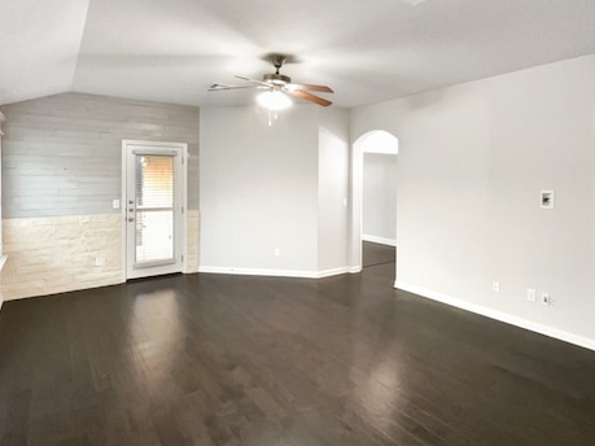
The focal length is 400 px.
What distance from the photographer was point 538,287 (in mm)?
3945

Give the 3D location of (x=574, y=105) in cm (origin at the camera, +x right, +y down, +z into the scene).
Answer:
(257, -109, 355)

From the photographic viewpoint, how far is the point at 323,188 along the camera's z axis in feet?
20.3

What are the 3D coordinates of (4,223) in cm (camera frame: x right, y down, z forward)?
(-353, 0, 499)

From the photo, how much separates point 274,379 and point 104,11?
2870mm

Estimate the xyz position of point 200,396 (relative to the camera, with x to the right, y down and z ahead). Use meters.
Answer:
(-0.67, 1.21, 2.83)

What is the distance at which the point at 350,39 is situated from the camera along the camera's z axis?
317 centimetres

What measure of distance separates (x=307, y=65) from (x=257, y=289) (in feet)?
9.97

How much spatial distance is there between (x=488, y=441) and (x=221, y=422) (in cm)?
161

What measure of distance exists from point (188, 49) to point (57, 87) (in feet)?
7.67

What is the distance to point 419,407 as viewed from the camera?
2640mm

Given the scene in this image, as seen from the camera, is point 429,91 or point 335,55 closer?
point 335,55

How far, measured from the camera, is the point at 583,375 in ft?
10.1

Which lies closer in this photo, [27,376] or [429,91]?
[27,376]

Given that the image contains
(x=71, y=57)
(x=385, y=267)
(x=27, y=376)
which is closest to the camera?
(x=27, y=376)

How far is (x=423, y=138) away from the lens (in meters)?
5.09

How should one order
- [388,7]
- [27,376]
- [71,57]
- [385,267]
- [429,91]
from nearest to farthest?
1. [388,7]
2. [27,376]
3. [71,57]
4. [429,91]
5. [385,267]

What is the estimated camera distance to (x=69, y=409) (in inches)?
107

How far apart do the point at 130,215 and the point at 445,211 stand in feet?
14.4

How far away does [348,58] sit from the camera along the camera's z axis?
12.1 ft

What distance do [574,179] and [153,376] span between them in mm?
4053

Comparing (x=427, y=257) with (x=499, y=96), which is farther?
(x=427, y=257)

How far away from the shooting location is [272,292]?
5407 millimetres
